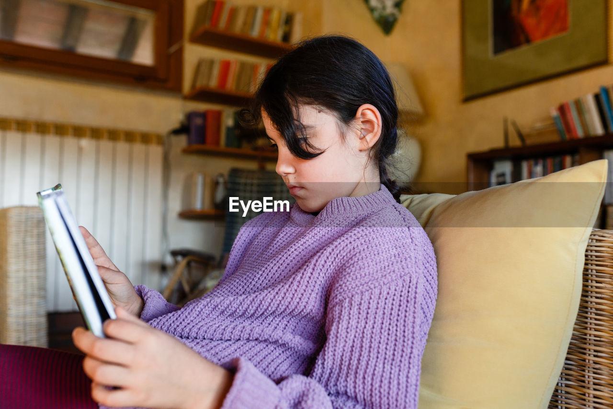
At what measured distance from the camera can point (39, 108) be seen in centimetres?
265

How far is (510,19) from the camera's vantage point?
2.28 metres

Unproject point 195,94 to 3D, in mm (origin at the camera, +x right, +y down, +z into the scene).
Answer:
(-720, -712, 2957)

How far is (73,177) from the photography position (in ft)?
9.04

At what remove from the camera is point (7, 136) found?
257 cm

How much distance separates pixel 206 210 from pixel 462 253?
241 cm

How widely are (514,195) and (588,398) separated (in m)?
0.29

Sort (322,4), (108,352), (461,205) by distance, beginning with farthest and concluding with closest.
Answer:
(322,4) > (461,205) > (108,352)

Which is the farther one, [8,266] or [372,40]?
[372,40]

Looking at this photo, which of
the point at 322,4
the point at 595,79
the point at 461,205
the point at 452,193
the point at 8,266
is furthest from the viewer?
the point at 322,4

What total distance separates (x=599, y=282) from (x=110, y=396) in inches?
24.5

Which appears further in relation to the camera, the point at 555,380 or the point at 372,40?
the point at 372,40

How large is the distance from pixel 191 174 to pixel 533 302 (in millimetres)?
2647

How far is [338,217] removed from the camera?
736mm

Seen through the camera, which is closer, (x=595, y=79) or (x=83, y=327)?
(x=83, y=327)

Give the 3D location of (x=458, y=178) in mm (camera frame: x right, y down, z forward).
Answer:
(827, -141, 2496)

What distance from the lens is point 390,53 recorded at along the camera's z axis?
3.06 meters

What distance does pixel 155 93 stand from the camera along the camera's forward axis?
9.75 ft

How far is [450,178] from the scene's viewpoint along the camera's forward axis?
8.36 ft

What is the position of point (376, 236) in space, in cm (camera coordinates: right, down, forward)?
(10, 4, 64)

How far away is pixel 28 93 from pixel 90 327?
2.69 metres

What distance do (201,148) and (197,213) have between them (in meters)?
0.41

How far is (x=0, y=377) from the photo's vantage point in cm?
70
